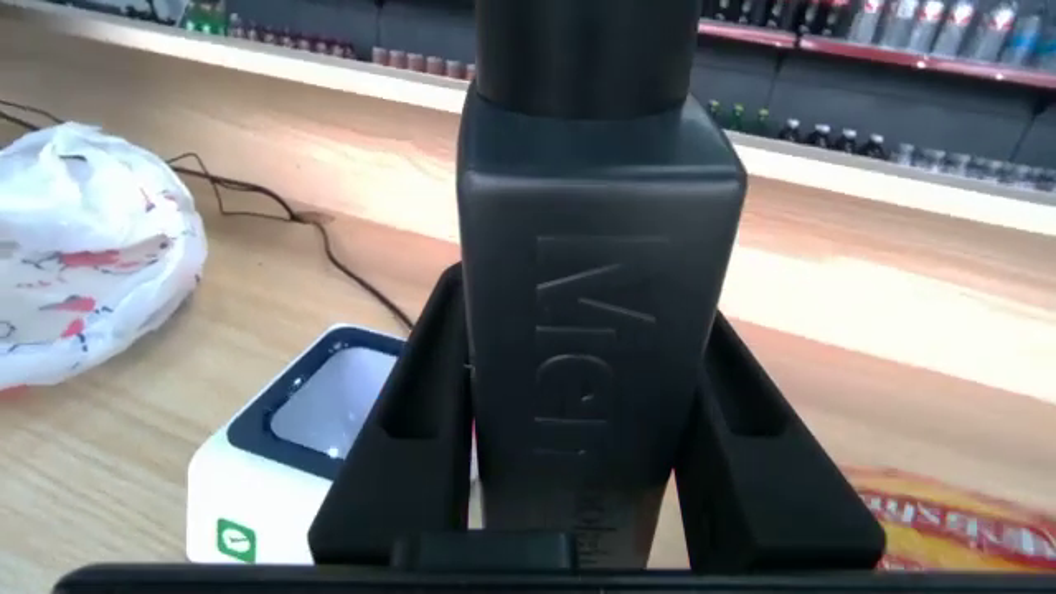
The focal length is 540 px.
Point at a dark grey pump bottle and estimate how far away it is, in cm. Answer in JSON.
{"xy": [603, 172], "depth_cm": 6.2}
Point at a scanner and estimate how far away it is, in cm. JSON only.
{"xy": [573, 353], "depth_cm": 7.8}
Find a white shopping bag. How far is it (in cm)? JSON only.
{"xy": [101, 221], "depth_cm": 44.8}
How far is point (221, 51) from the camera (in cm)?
47.6
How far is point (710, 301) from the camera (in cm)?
7.2
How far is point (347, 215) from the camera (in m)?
0.64
